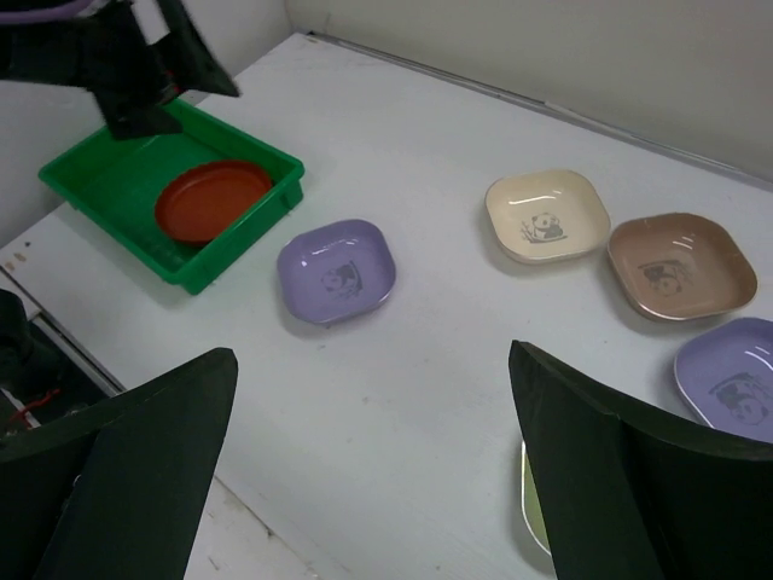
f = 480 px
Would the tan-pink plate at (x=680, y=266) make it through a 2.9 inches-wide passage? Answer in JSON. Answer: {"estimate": false}
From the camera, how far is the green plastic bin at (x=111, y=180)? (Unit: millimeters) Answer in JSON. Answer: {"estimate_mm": 788}
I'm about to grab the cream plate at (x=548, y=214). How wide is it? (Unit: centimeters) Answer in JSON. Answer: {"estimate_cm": 14.4}
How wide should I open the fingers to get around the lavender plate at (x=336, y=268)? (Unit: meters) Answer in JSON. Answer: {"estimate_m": 0.145}
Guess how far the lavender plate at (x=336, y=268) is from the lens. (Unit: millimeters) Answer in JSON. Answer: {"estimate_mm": 634}
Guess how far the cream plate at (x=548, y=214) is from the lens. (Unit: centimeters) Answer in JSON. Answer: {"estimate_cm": 64.7}
